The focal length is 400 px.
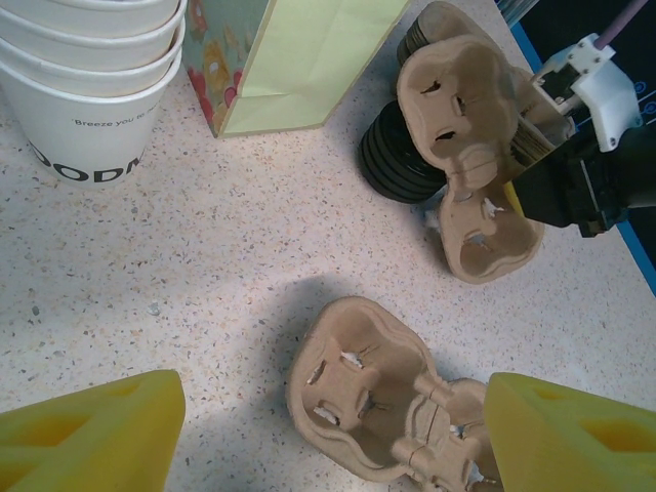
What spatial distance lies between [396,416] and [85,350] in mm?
202

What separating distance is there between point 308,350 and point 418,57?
0.233m

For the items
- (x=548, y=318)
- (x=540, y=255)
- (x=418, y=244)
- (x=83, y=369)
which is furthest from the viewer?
(x=540, y=255)

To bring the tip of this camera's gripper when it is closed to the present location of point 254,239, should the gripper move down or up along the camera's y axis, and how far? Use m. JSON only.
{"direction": "up", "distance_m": 0.039}

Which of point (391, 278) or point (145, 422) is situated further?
point (391, 278)

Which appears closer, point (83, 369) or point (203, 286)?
point (83, 369)

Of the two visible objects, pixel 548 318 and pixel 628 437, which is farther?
pixel 548 318

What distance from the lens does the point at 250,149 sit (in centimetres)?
33.9

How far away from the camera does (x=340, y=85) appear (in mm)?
329

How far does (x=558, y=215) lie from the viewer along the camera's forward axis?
313mm

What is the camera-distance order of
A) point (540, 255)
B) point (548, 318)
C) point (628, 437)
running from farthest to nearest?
point (540, 255)
point (548, 318)
point (628, 437)

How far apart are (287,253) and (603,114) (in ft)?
0.796

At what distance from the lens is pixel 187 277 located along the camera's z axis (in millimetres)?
275

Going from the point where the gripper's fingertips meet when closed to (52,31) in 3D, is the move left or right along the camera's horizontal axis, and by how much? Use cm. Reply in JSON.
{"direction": "left", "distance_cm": 10.0}

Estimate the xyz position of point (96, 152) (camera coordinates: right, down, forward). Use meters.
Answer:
(-0.129, -0.052, 0.221)

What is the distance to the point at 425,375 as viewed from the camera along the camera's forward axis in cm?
28.7

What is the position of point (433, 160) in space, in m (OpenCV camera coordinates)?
(0.086, -0.070, 0.327)

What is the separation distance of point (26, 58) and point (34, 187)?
0.416ft

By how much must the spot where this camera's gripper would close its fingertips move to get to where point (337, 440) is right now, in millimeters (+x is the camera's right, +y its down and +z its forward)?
(5, 81, 142)

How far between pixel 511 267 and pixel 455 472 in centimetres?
18.7

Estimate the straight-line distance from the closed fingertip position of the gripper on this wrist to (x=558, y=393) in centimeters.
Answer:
4.7

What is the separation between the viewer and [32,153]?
0.259 meters

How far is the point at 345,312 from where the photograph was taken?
10.84 inches

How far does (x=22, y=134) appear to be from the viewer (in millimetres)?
260

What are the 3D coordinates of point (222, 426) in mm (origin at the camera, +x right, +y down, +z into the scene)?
(-66, 115, 250)

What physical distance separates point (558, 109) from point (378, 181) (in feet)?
0.494

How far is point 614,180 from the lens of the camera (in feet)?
0.911
